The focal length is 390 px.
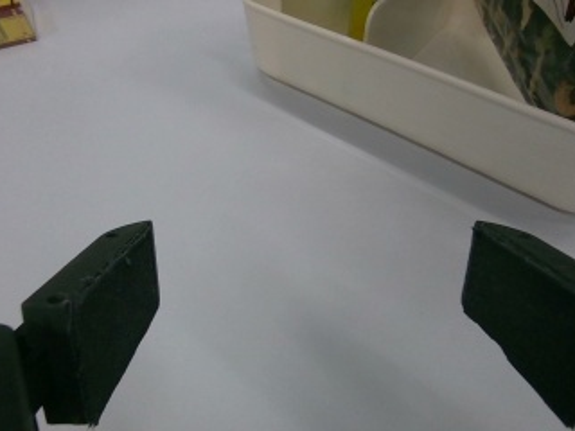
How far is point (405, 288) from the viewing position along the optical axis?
0.541 ft

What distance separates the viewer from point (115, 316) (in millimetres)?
75

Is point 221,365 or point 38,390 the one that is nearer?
point 38,390

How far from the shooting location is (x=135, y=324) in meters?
0.084

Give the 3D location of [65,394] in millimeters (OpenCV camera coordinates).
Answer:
(-37, 30, 63)

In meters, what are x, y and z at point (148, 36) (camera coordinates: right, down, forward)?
(-0.103, -0.133, 0.285)

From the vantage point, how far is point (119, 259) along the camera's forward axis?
0.077 meters

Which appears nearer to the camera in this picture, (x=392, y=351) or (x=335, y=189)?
(x=392, y=351)

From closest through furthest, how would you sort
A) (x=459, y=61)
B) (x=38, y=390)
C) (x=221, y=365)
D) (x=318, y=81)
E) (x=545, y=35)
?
(x=38, y=390) < (x=221, y=365) < (x=545, y=35) < (x=318, y=81) < (x=459, y=61)

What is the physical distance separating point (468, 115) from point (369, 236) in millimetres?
69

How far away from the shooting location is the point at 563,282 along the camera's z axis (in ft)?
0.231

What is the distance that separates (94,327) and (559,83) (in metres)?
0.193

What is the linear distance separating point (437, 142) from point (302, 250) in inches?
3.53

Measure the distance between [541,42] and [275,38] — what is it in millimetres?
127

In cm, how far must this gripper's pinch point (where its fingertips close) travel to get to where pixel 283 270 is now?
6.0

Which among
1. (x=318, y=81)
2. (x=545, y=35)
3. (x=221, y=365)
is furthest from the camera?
(x=318, y=81)

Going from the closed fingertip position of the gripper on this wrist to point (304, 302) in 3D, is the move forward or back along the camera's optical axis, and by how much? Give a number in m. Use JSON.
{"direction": "forward", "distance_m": 0.049}

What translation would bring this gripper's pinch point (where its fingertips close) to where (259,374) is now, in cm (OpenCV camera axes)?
(-1.6, 5.3, 3.2)

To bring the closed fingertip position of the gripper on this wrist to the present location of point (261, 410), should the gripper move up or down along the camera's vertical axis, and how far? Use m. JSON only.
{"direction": "down", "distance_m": 0.062}

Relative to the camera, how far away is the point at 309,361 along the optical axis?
0.482ft

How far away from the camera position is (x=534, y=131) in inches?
6.33

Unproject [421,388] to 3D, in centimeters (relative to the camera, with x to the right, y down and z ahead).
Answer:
(4.8, 6.3, 14.1)

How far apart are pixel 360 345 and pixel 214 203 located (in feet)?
0.310

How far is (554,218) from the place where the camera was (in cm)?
18.5

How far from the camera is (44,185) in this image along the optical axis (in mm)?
199

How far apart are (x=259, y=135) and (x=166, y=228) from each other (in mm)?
76

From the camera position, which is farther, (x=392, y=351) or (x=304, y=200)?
(x=304, y=200)
